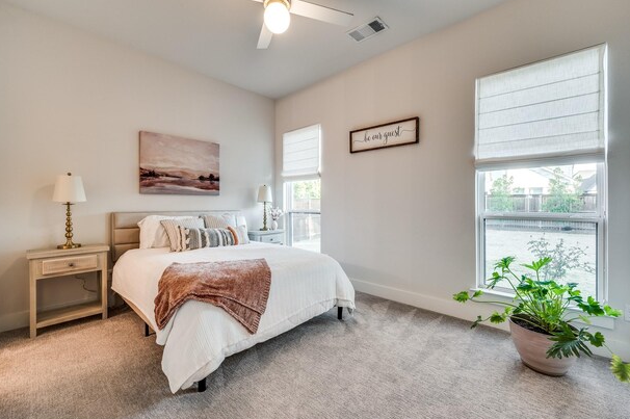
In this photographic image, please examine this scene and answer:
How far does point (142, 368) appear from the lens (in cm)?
194

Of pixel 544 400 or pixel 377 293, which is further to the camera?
pixel 377 293

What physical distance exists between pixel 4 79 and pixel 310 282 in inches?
132

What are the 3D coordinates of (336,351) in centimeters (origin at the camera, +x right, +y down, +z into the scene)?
(17, 112, 216)

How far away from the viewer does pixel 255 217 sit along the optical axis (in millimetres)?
4483

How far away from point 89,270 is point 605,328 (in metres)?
4.43

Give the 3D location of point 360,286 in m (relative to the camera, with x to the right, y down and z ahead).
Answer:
(0.60, 1.02, 3.62)

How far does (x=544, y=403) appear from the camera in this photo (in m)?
1.62

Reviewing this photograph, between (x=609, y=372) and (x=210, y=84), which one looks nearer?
(x=609, y=372)

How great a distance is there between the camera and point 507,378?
184 cm

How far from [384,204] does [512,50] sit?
1.90 m

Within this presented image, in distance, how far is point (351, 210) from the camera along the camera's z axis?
3.70 m

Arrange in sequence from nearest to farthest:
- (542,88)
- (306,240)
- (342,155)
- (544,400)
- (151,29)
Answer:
1. (544,400)
2. (542,88)
3. (151,29)
4. (342,155)
5. (306,240)

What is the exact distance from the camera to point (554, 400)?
1645 mm

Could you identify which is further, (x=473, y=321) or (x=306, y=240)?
(x=306, y=240)

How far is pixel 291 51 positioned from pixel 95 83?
2.20 metres

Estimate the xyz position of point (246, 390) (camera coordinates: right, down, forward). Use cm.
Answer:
(-43, 113, 172)

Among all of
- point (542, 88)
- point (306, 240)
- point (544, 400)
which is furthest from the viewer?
point (306, 240)

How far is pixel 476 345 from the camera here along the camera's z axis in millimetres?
2265

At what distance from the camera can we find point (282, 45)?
3.04 metres

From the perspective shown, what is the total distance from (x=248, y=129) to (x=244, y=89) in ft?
1.99

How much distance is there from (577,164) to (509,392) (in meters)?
1.83

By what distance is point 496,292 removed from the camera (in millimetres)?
2594
